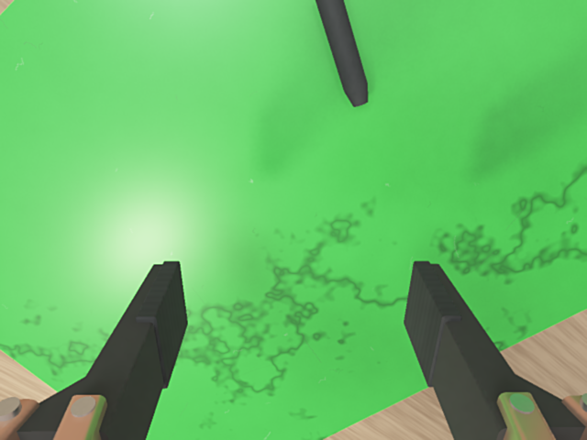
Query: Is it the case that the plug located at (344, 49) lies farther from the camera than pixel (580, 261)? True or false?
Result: False.
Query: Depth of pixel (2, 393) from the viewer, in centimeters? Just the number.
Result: 24.4
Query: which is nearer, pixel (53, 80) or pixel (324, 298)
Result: pixel (53, 80)
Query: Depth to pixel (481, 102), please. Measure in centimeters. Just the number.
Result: 17.3
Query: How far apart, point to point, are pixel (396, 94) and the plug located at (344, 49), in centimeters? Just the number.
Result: 3.1
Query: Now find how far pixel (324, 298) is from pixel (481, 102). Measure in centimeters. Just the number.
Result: 11.7
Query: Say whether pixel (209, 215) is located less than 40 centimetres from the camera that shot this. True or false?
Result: True.
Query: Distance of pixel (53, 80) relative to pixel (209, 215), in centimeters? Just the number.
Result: 8.4
